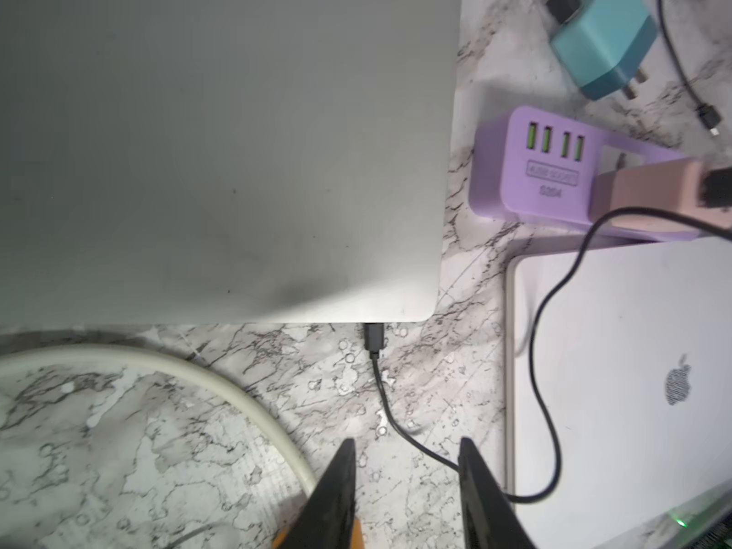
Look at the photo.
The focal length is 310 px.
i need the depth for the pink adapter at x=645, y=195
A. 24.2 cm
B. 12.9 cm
B.
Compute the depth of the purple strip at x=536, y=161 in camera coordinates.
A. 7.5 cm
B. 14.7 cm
B.
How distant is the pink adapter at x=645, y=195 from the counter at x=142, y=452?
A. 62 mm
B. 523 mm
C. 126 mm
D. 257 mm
D.
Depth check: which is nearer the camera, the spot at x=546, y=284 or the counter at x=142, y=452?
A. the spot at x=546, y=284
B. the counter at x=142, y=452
B.
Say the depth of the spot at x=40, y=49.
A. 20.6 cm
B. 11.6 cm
B.
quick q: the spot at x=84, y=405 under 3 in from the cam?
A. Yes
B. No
B.
